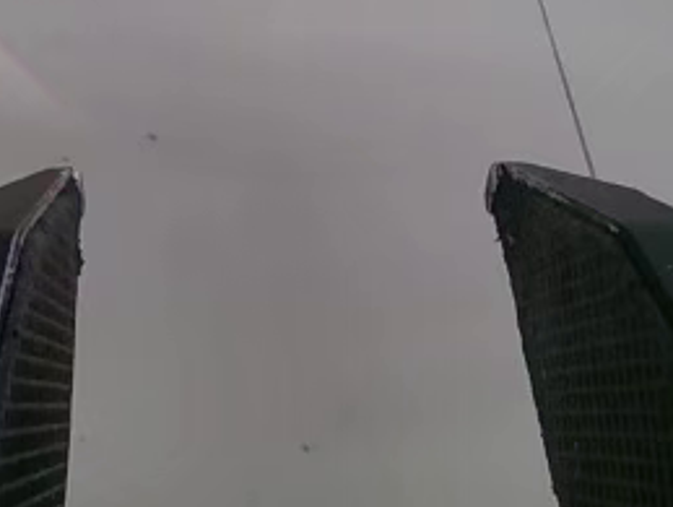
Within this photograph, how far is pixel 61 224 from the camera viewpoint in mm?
89

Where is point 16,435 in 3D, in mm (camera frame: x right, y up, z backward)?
(-21, -12, -68)

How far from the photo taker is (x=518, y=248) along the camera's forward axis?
10.2 cm

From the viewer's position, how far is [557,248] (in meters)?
0.092

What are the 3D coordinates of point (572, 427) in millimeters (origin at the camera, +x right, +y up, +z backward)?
(19, -14, -90)

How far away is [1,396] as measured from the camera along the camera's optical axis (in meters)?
0.065

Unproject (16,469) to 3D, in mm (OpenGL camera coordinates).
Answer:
(-21, -15, -68)

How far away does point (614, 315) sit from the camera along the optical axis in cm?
8.1

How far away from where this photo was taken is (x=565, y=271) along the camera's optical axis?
0.090 meters

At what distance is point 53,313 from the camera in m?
0.082

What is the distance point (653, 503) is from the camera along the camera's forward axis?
0.077 metres

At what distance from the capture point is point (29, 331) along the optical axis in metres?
0.073
